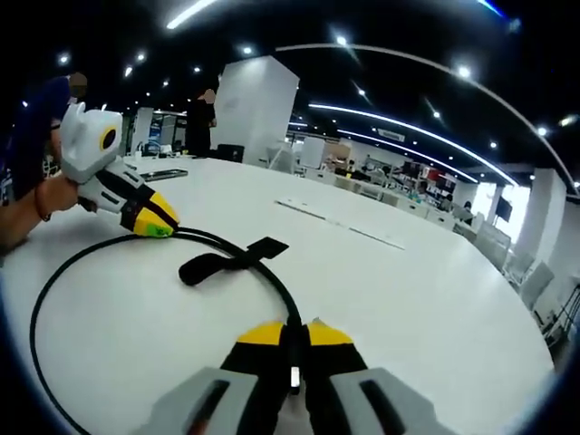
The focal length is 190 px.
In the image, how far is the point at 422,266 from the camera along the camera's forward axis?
0.26 meters

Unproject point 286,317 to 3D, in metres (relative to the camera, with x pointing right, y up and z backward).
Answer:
(-0.004, -0.064, -0.130)

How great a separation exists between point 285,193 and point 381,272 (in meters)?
0.36

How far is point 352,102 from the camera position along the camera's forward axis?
11.956 ft

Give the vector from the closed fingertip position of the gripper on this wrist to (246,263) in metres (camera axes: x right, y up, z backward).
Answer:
(-0.055, 0.025, -0.050)

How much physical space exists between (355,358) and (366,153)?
5.92 meters

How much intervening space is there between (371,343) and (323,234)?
0.660ft

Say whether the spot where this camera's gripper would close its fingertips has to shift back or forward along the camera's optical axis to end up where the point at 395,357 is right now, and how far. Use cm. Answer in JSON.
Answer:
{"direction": "back", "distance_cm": 2.5}

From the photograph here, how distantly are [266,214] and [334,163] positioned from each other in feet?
8.59

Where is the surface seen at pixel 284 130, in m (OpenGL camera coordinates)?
(-0.144, 1.766, -3.000)

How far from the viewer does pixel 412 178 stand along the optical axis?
12.615ft

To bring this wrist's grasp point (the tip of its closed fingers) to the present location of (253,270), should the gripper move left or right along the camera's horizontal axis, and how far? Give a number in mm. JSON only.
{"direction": "left", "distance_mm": 48}

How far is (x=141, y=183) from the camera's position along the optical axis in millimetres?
172

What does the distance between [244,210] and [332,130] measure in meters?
5.35

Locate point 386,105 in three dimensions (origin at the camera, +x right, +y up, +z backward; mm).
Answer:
(2098, 2802, -3190)

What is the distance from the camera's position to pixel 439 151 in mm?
4107

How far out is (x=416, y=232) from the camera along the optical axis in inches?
18.32

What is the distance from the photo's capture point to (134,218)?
14.6 cm

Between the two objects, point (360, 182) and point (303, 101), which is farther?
point (303, 101)

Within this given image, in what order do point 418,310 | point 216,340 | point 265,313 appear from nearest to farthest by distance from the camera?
point 216,340, point 265,313, point 418,310

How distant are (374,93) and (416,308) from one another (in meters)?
4.27

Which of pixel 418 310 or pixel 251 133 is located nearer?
pixel 418 310

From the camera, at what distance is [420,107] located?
8.570ft

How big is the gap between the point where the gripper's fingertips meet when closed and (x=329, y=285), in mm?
55

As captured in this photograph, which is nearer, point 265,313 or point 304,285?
point 265,313

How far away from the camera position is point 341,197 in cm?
67.5

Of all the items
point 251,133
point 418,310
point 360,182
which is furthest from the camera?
point 251,133
